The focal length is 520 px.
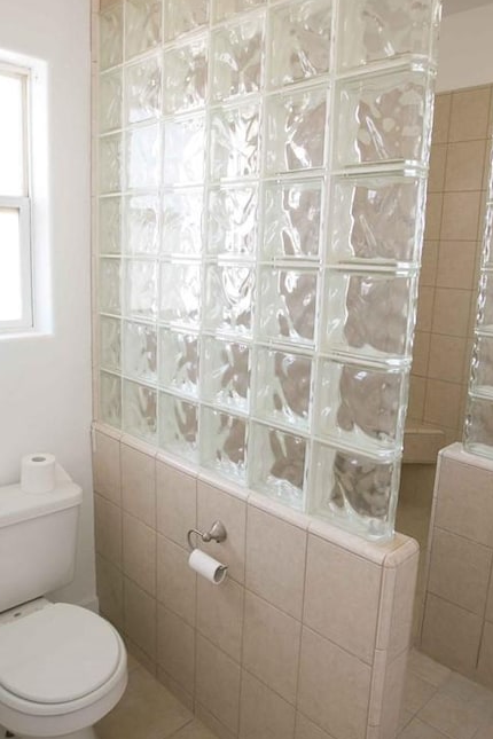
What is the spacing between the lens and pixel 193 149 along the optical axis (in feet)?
4.90

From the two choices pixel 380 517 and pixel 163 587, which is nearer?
pixel 380 517

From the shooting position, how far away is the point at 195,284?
5.12ft

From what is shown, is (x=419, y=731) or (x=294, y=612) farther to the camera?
(x=419, y=731)

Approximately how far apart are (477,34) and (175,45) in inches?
74.7

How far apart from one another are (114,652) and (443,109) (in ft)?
9.85

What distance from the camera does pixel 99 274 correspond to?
1.90 meters

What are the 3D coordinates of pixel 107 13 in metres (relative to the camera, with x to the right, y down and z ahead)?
(-0.46, -1.19, 1.68)

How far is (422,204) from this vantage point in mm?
1055

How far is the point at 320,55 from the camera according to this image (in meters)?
1.15

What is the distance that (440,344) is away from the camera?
10.2ft

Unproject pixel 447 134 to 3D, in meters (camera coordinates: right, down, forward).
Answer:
(1.13, -1.33, 2.91)

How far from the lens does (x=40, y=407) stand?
6.05 ft

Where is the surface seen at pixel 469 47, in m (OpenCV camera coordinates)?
(1.14, -1.65, 2.62)

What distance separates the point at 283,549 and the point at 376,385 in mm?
515

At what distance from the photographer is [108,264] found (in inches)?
73.2

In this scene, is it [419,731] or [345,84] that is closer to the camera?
[345,84]

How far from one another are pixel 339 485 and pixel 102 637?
852 mm

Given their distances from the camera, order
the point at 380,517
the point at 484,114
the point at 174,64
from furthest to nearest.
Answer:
the point at 484,114 > the point at 174,64 > the point at 380,517

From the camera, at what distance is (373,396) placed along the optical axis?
1173 millimetres

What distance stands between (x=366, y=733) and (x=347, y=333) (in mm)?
935

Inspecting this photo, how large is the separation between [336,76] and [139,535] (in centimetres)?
155

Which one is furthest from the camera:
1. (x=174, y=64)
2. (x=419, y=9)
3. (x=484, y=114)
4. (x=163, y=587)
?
(x=484, y=114)
